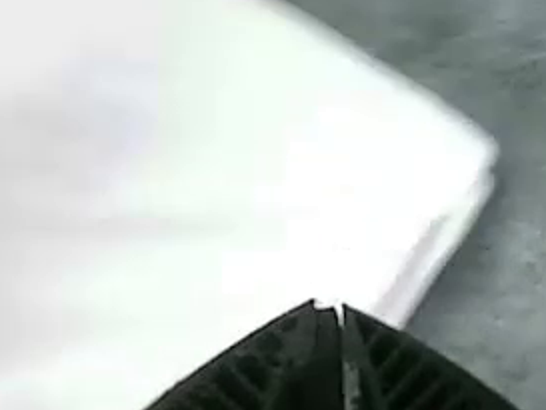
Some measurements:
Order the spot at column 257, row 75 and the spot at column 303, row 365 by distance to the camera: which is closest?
The spot at column 303, row 365, by the look of it.

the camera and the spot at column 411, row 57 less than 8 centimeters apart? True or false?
false

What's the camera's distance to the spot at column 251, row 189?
It's about 19.3 centimeters away.

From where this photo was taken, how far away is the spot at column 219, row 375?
It's roughly 11.6 centimeters from the lens.

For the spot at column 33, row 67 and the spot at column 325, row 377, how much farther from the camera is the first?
Just about 6.6 centimeters.

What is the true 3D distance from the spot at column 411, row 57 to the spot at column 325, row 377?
About 8.1 centimeters, straight-line.

